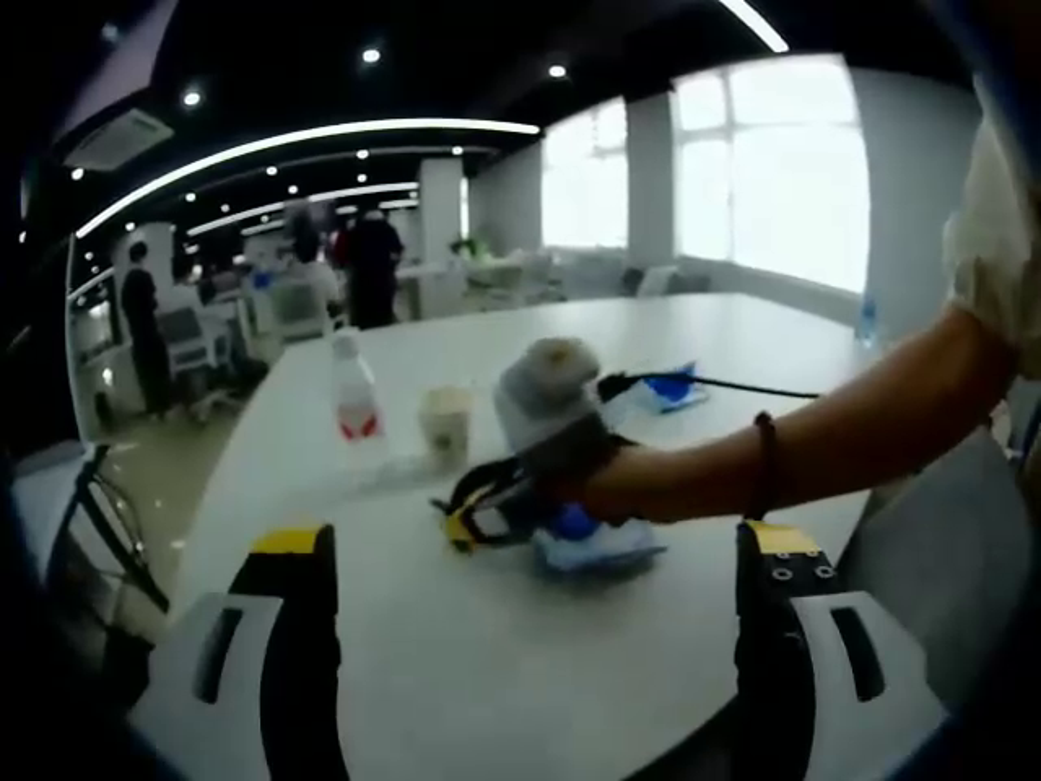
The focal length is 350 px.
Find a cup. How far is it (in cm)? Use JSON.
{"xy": [446, 435], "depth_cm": 36.9}
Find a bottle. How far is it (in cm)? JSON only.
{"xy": [360, 422], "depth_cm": 33.0}
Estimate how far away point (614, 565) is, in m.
0.263
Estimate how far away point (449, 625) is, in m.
0.209
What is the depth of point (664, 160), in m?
2.481
